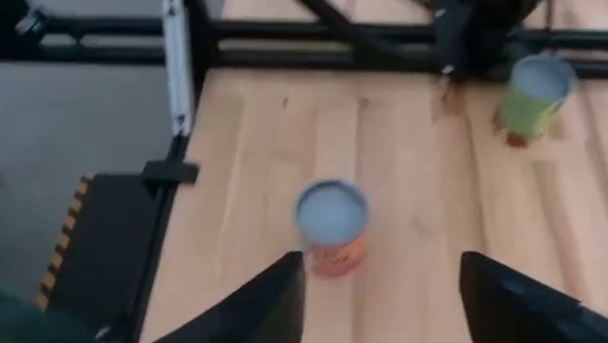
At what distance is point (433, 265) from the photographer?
1.370 ft

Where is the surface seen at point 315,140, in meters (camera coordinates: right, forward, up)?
(0.015, 0.511, 0.036)

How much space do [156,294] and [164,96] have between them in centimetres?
143.1

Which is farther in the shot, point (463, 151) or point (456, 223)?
point (463, 151)

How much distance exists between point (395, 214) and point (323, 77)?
21.4 cm

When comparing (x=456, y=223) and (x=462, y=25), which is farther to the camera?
(x=462, y=25)

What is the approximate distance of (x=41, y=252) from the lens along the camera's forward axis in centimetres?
141.2

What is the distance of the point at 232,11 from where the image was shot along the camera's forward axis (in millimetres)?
638

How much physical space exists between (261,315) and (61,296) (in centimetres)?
143.8

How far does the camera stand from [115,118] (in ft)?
5.565

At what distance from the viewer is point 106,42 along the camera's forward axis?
0.623 meters

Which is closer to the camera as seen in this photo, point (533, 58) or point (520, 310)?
point (520, 310)

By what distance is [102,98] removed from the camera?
5.761 ft

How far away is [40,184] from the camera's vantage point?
1556mm

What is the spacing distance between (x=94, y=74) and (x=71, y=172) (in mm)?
468

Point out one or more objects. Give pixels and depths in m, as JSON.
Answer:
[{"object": "orange-red can", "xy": [331, 227], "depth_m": 0.359}]

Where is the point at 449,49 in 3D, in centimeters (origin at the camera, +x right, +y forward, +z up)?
(18.5, 53.8, 15.5)

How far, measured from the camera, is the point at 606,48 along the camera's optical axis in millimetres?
557
